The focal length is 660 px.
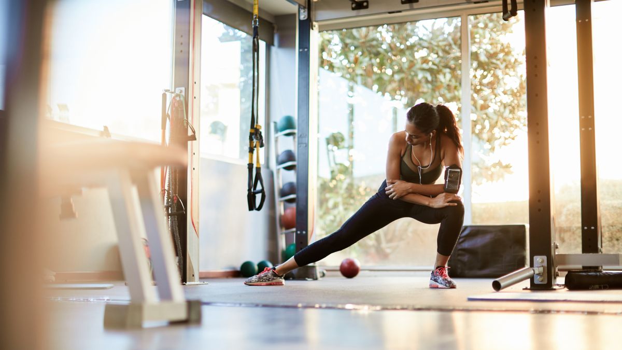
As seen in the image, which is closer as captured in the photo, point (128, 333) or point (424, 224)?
point (128, 333)

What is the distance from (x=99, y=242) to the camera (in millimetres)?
4734

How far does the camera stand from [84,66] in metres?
0.99

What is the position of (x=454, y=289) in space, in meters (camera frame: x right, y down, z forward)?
(0.77, 0.61, 3.53)

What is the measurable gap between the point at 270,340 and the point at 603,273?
109 inches

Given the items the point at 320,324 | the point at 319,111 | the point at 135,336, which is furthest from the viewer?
the point at 319,111

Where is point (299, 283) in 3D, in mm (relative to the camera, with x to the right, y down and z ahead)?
(-76, 707, 4309)

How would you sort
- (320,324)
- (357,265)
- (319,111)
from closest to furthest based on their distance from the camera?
(320,324), (357,265), (319,111)

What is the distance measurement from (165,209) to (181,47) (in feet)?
3.48

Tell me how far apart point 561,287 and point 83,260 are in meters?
3.08

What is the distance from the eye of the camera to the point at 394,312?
2096 mm

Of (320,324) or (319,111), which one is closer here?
(320,324)

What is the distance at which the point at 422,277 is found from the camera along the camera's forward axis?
18.0ft

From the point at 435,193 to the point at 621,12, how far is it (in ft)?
11.5

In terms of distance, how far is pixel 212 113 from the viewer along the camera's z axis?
233 inches

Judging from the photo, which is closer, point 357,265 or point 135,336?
point 135,336

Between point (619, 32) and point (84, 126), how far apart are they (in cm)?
468

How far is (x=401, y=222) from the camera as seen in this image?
21.0 feet

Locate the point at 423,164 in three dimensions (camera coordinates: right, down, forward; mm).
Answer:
(635, -59, 3754)

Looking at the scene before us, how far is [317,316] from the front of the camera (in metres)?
1.95

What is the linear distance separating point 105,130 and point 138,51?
0.91 metres

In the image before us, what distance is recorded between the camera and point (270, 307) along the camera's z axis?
2.30 metres

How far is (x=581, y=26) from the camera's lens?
180 inches
